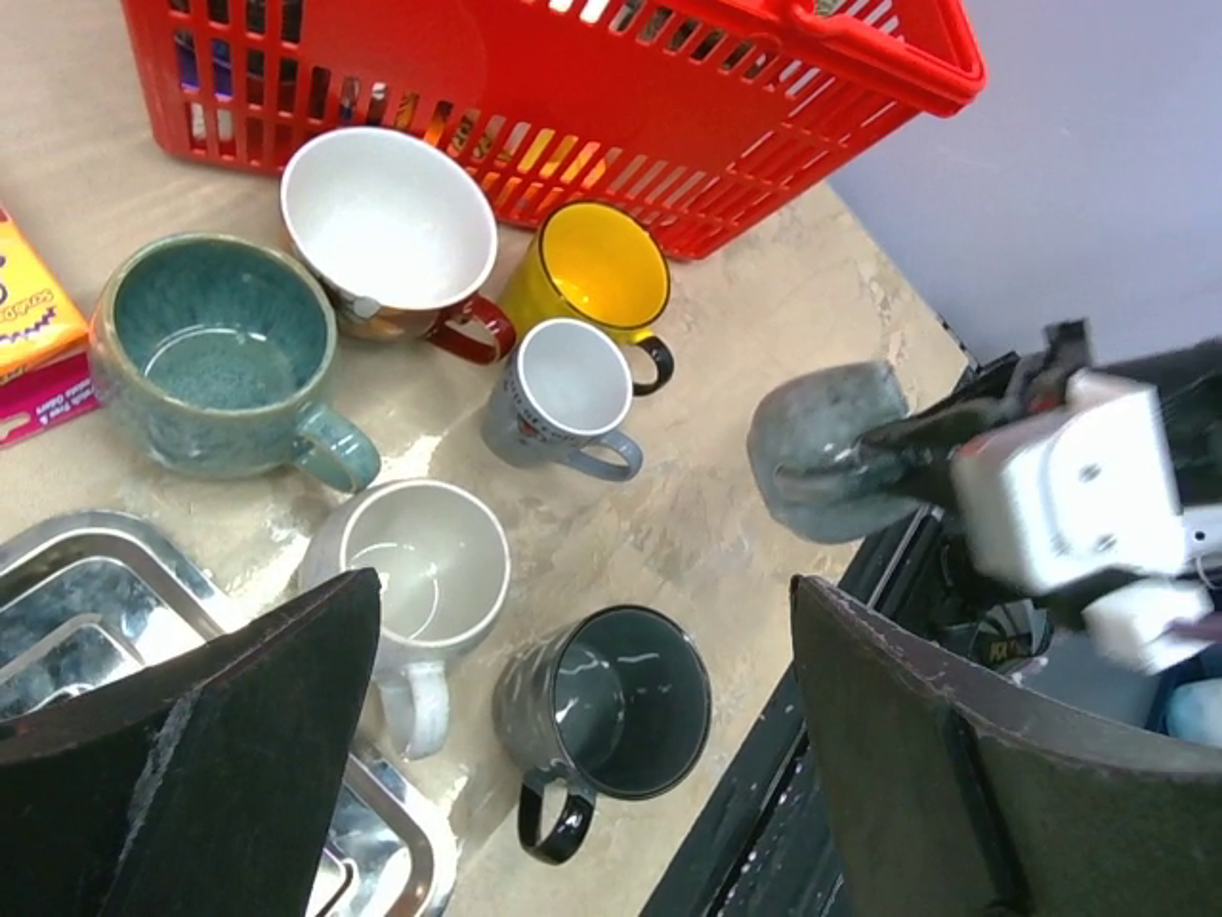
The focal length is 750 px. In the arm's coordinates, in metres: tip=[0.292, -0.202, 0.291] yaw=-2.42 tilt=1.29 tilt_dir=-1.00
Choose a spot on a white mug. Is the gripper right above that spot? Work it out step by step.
White mug: at (434, 545)
Spot straight below the gripper: (358, 709)
Offset right in the picture ≈ 0.023 m
Offset up in the picture ≈ 0.081 m
Picture right, in the arm's axes = (cos(yaw), sin(yaw)) = (cos(-2.42), sin(-2.42)) = (-0.751, -0.661)
Picture up, in the arm's axes = (-sin(yaw), cos(yaw)) = (0.661, -0.751)
Move = offset right * picture right + offset up * picture up = 0.023 * (-0.751, -0.661) + 0.081 * (0.661, -0.751) = (0.036, -0.076) m
Target = tip + move = (0.292, -0.202) + (0.036, -0.076) = (0.328, -0.278) m
Length of the move = sqrt(0.036^2 + (-0.076)^2) = 0.084 m
Lined up (within 0.02 m)? 0.084 >= 0.02, so no
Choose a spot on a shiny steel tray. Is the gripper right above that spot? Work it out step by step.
Shiny steel tray: at (104, 600)
Spot straight below the gripper: (358, 709)
Offset right in the picture ≈ -0.120 m
Offset up in the picture ≈ 0.043 m
Picture right, in the arm's axes = (cos(yaw), sin(yaw)) = (cos(-2.42), sin(-2.42)) = (-0.751, -0.661)
Picture up, in the arm's axes = (-sin(yaw), cos(yaw)) = (0.661, -0.751)
Move = offset right * picture right + offset up * picture up = -0.120 * (-0.751, -0.661) + 0.043 * (0.661, -0.751) = (0.119, 0.047) m
Target = tip + move = (0.292, -0.202) + (0.119, 0.047) = (0.411, -0.155) m
Length of the move = sqrt(0.119^2 + 0.047^2) = 0.128 m
Lined up (within 0.02 m)? 0.128 >= 0.02, so no
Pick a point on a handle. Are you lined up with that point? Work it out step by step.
Handle: at (337, 453)
Spot straight below the gripper: (358, 709)
Offset right in the picture ≈ -0.034 m
Offset up in the picture ≈ 0.106 m
Picture right, in the arm's axes = (cos(yaw), sin(yaw)) = (cos(-2.42), sin(-2.42)) = (-0.751, -0.661)
Picture up, in the arm's axes = (-sin(yaw), cos(yaw)) = (0.661, -0.751)
Move = offset right * picture right + offset up * picture up = -0.034 * (-0.751, -0.661) + 0.106 * (0.661, -0.751) = (0.096, -0.057) m
Target = tip + move = (0.292, -0.202) + (0.096, -0.057) = (0.388, -0.259) m
Length of the move = sqrt(0.096^2 + (-0.057)^2) = 0.112 m
Lined up (within 0.02 m)? 0.112 >= 0.02, so no
